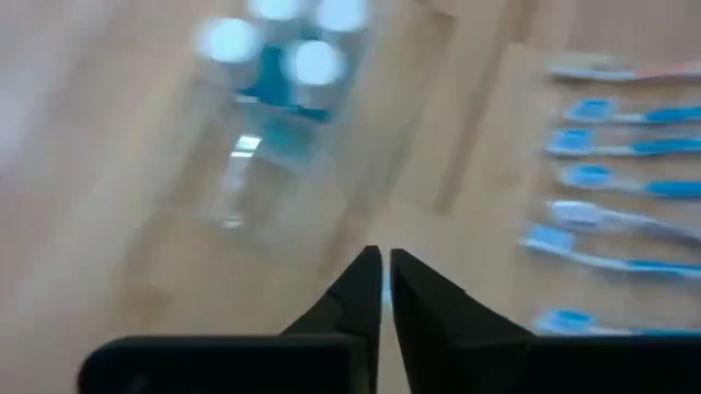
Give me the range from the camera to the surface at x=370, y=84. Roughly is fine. The surface at x=370, y=84 lies at roughly 26 centimeters from the camera.
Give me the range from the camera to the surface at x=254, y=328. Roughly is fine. The depth of the surface at x=254, y=328 is 21 centimeters.
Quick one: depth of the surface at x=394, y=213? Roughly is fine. The surface at x=394, y=213 appears at a camera distance of 24 centimeters.
